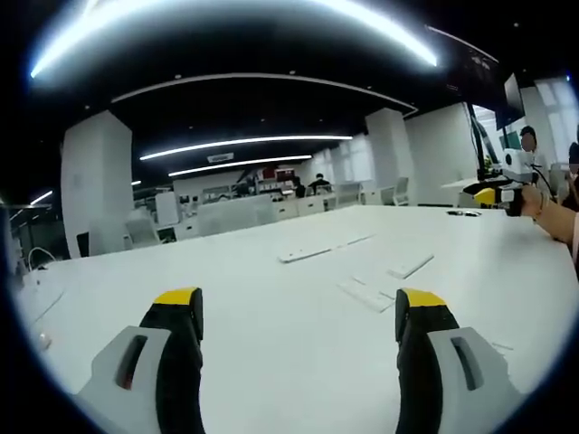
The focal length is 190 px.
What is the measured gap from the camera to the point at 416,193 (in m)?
3.94

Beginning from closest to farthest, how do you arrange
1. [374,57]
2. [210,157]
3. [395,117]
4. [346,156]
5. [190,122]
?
[374,57], [190,122], [395,117], [210,157], [346,156]

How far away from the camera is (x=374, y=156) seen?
4284mm

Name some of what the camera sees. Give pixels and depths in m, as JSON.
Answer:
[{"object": "shorter bar", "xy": [410, 266], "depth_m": 0.278}, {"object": "white table", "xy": [271, 325], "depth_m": 0.205}, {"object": "long strip", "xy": [306, 254], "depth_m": 0.462}, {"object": "flat plate", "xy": [366, 294], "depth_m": 0.239}]

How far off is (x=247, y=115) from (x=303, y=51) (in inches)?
76.60

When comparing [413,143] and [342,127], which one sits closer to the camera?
[413,143]

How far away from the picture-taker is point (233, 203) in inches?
44.64

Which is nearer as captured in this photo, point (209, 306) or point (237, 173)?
point (209, 306)

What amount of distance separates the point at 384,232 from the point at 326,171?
512.8 cm

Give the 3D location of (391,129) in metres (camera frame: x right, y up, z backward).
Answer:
(2.167, 1.895, -3.698)

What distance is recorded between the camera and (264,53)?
5.917ft

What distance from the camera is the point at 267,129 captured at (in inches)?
167.91

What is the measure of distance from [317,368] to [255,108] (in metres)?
3.90

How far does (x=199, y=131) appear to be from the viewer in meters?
3.51

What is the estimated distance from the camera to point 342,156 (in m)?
5.48

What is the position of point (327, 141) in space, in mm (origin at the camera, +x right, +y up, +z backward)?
(932, 2124, -5400)

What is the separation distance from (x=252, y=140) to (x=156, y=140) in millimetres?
2385

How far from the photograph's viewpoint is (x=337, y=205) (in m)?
3.06
